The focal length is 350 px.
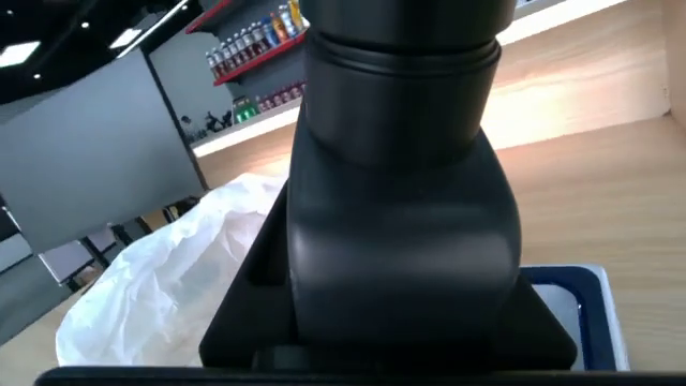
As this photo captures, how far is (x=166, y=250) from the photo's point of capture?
402 millimetres

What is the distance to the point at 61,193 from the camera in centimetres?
80.4

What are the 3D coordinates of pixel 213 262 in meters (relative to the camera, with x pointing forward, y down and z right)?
(0.466, 0.094, -0.171)

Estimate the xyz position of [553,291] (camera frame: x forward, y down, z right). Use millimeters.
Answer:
(194, 56, 118)

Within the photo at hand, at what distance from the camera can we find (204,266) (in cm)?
45.2

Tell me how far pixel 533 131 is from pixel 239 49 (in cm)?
202.4

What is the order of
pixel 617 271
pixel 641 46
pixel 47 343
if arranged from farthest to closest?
pixel 47 343
pixel 641 46
pixel 617 271

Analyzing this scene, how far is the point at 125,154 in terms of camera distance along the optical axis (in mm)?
733

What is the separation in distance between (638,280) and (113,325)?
0.46 m

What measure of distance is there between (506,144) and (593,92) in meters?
0.12

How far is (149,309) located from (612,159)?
550 mm

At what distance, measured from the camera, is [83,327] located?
12.19 inches

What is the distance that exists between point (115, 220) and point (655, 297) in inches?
36.31

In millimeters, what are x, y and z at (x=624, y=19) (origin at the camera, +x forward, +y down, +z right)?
(387, -192, 315)

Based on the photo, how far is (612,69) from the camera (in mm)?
418

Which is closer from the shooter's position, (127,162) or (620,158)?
(620,158)

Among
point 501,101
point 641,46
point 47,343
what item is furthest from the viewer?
point 47,343

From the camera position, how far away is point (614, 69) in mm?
417

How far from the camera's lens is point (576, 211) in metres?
0.36

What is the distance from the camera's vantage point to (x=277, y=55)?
2.25 meters

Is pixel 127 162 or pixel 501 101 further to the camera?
pixel 127 162

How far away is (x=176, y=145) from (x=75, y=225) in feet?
1.26

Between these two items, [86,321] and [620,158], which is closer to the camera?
[86,321]
